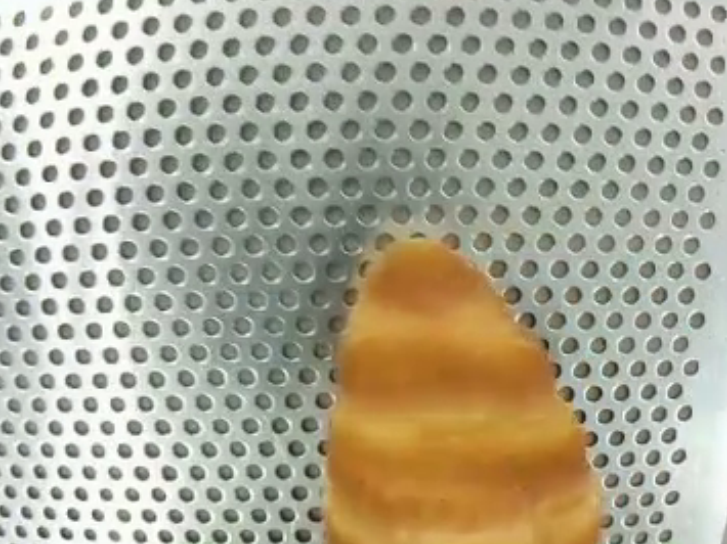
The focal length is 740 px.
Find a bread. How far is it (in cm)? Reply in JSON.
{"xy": [459, 475], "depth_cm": 15.5}
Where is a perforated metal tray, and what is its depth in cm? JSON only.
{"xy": [21, 264], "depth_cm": 17.4}
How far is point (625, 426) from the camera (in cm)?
20.3
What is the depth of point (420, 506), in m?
0.155
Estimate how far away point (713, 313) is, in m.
0.194
